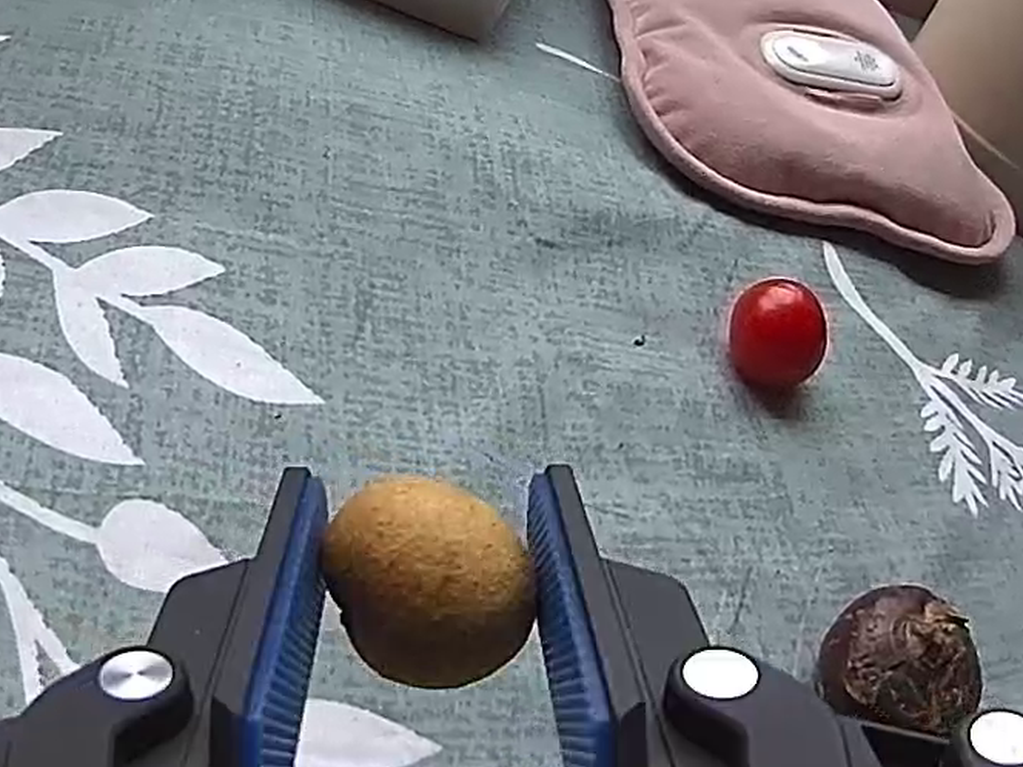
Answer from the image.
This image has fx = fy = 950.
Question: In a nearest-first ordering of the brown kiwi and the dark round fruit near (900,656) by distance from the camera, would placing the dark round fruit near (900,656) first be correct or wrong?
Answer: Wrong.

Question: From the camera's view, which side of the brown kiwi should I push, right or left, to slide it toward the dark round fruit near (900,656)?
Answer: Left.

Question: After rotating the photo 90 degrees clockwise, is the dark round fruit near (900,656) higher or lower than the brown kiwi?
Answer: Lower.

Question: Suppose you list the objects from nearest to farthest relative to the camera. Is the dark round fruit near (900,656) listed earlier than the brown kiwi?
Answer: No.

